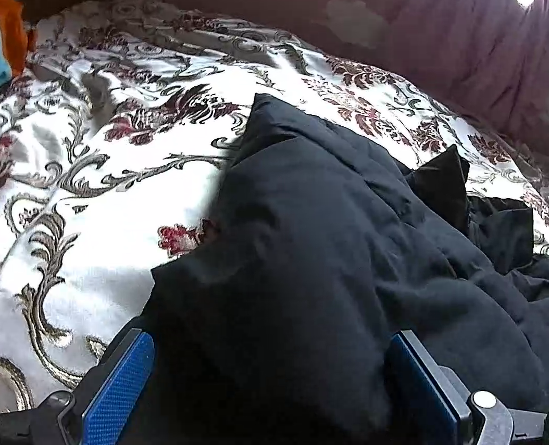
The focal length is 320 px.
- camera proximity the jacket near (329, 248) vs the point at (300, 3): The jacket near (329, 248)
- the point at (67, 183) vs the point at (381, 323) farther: The point at (67, 183)
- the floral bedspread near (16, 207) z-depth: 246 millimetres
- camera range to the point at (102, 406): 66 millimetres
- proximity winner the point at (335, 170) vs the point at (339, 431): The point at (339, 431)
